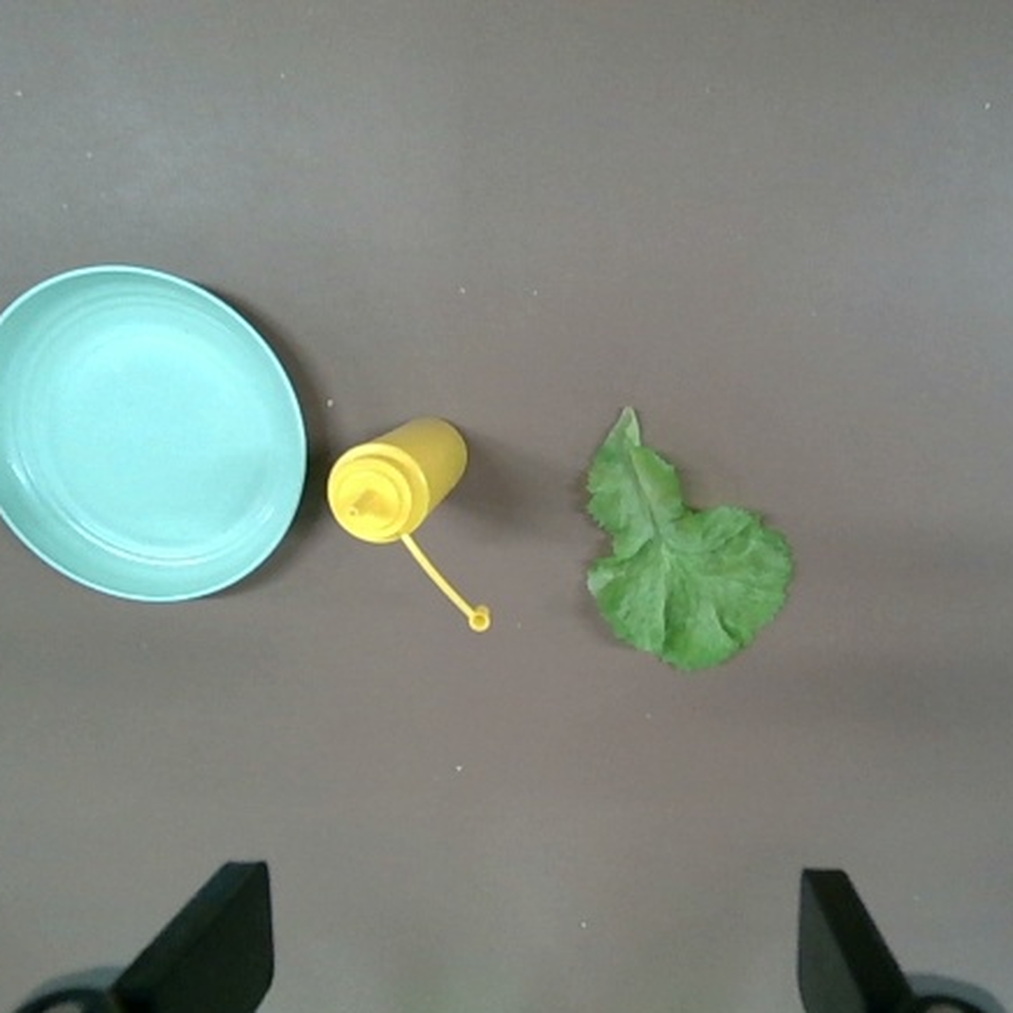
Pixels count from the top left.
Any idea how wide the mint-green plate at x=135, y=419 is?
0.198 m.
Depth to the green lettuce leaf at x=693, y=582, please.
0.567 m.
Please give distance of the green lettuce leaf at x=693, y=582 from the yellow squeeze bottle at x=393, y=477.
0.227 m.
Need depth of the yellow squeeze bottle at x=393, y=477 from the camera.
0.407 m.
